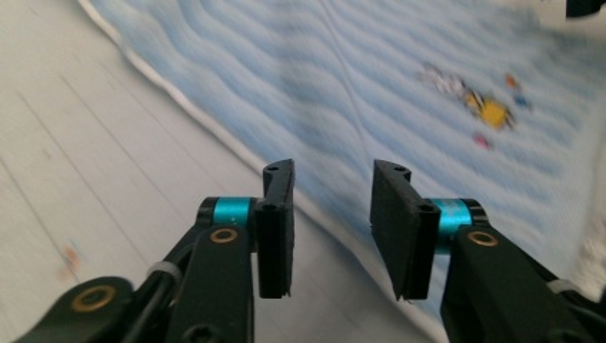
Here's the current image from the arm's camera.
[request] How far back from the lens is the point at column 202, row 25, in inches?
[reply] approximately 8.0 inches
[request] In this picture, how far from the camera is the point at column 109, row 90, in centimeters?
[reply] approximately 16.1 centimeters
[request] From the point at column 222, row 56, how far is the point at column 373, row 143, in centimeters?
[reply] approximately 10.5 centimeters
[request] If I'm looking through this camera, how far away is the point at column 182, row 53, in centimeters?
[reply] approximately 18.4 centimeters
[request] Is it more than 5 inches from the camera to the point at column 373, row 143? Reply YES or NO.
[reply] YES
